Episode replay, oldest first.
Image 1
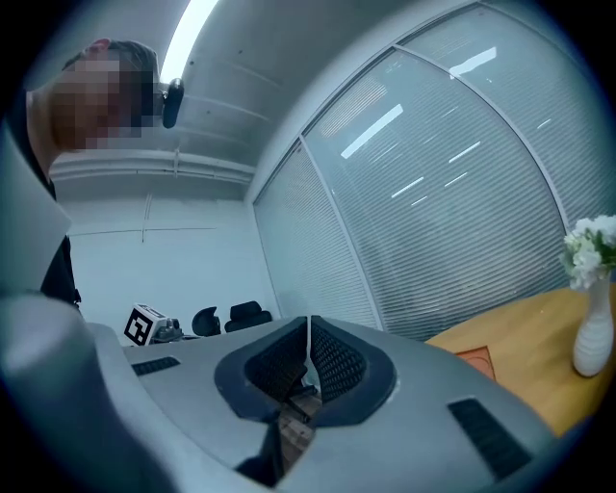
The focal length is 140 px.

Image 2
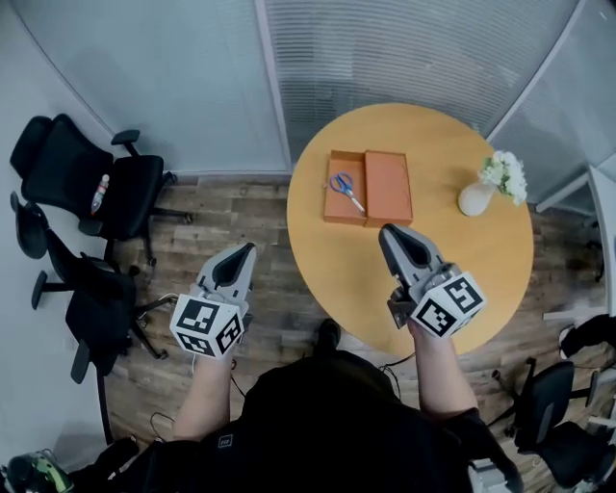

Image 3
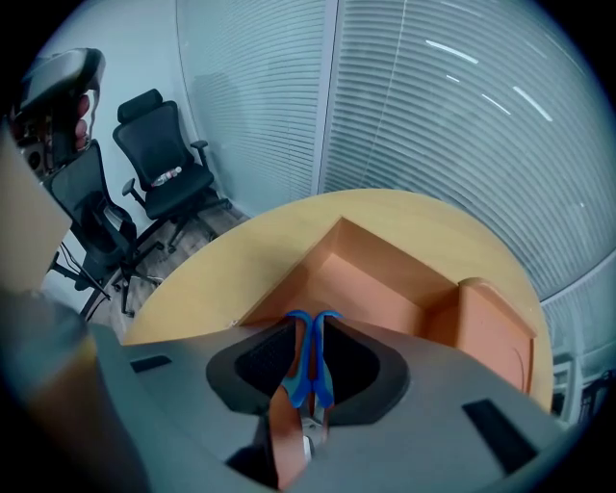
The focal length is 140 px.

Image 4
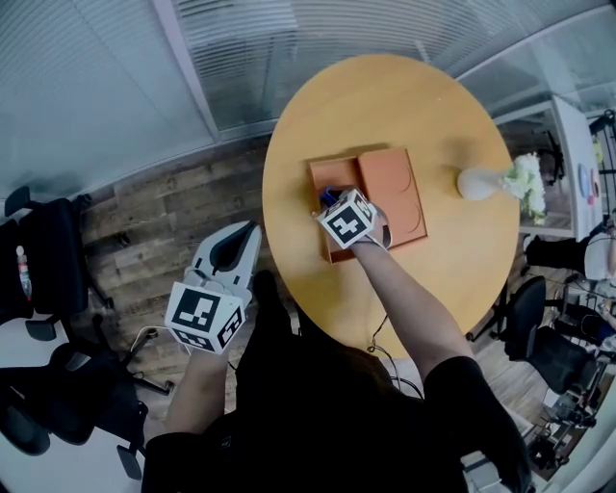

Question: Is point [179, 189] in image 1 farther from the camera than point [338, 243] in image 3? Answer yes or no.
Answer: Yes

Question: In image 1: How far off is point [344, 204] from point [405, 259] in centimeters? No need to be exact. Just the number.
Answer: 49

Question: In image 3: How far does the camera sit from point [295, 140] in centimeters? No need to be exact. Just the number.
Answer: 50

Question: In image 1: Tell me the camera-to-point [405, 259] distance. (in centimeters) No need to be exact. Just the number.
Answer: 67

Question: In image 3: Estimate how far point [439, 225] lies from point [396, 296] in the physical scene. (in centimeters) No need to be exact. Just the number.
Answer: 20

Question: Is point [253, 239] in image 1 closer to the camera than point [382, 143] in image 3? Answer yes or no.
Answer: No

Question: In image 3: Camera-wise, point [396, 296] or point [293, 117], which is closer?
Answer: point [396, 296]

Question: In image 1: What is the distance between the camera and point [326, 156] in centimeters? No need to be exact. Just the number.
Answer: 97

